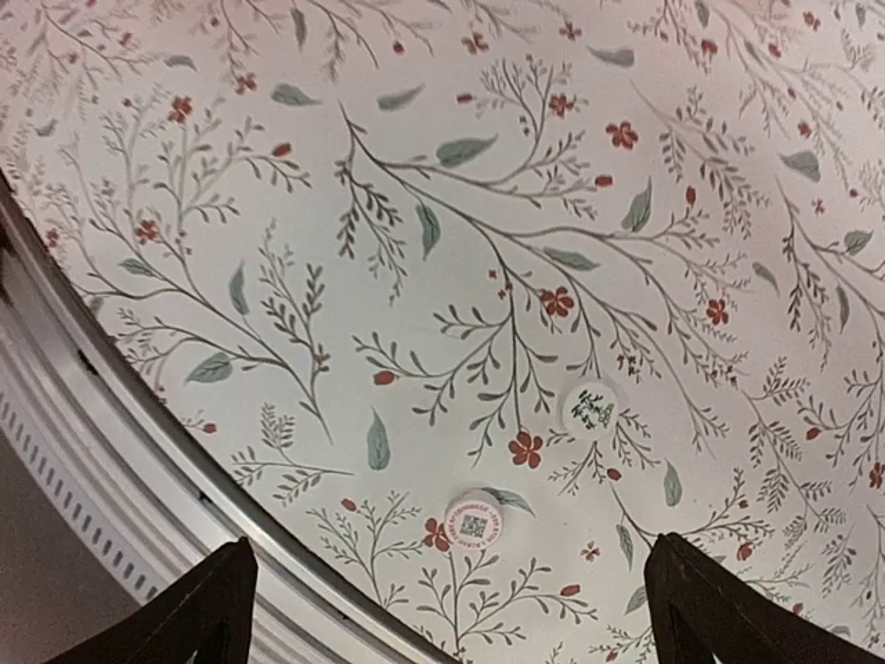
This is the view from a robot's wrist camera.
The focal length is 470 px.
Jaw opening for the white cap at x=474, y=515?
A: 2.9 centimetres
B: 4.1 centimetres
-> A
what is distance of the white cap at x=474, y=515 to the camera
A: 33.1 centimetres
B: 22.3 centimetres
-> B
